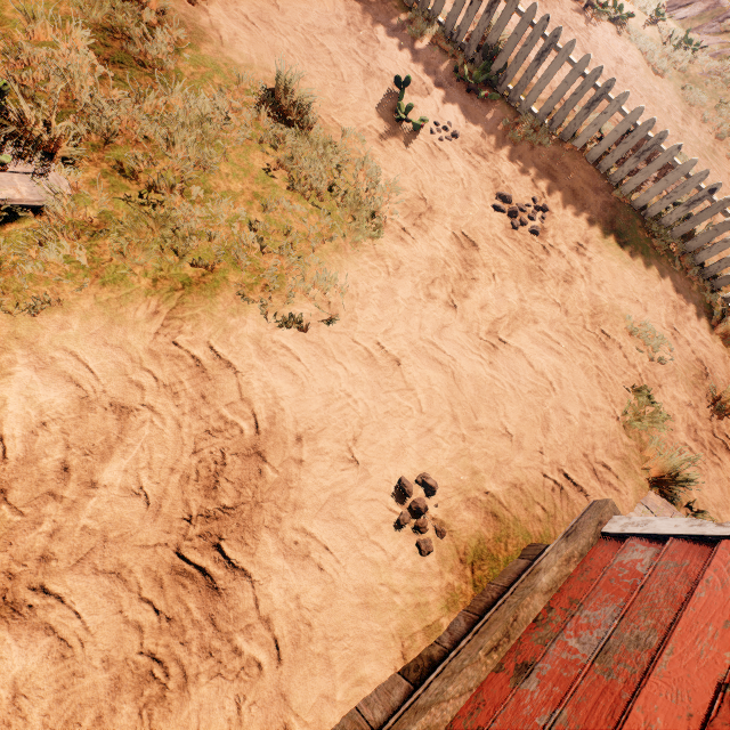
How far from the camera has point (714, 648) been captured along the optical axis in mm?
1302

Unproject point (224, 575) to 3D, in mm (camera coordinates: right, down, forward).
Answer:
(-872, 1303, 2260)

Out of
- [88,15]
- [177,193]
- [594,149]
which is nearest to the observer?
[177,193]

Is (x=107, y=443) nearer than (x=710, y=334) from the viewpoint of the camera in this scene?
Yes

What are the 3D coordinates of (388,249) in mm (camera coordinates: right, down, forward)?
(241, -1193, 3762)

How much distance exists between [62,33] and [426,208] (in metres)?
3.70

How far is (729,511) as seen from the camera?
3.89m

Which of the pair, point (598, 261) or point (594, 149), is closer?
point (598, 261)

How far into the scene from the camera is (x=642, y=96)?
25.1 feet

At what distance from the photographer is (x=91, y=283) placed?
2.58 m

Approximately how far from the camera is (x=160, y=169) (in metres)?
3.10

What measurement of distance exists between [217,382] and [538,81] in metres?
6.31

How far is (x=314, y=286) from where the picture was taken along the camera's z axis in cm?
325

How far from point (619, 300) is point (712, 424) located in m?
1.79

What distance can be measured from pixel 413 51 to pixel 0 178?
5.49m

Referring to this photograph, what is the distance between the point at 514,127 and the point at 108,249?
19.3 feet

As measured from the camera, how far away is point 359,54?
4824mm

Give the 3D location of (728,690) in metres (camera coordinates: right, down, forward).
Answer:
(1.14, 1.03, 1.15)

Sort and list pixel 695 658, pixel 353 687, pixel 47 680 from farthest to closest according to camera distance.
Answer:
pixel 353 687
pixel 47 680
pixel 695 658

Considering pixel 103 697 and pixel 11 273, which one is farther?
pixel 11 273

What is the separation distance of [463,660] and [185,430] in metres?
2.07

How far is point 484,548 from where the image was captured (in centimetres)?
269

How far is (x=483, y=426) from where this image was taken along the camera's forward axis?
322cm
